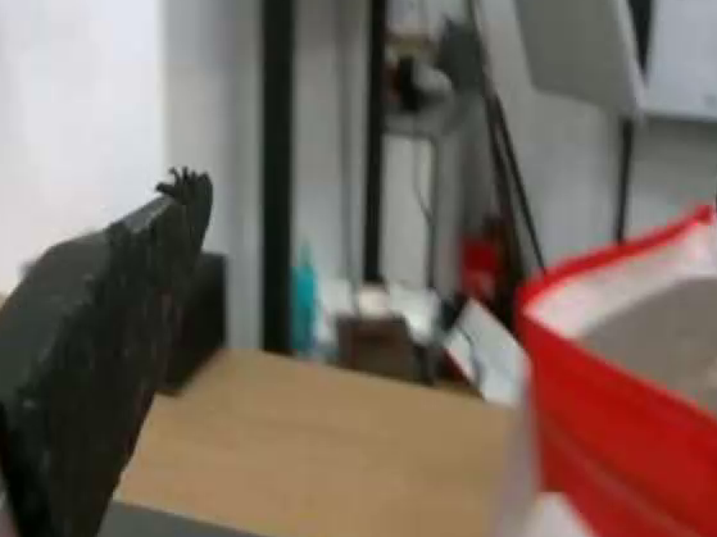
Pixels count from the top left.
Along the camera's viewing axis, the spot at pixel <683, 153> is 252.8 centimeters out.
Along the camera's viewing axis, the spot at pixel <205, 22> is 87.1 centimeters out.
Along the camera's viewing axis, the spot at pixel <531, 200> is 282.2 centimeters out.
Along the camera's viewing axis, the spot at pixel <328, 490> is 62.8 centimeters out.
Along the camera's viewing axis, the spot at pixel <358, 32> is 135.2 centimeters out.
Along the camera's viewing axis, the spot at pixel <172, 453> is 67.2 centimeters out.
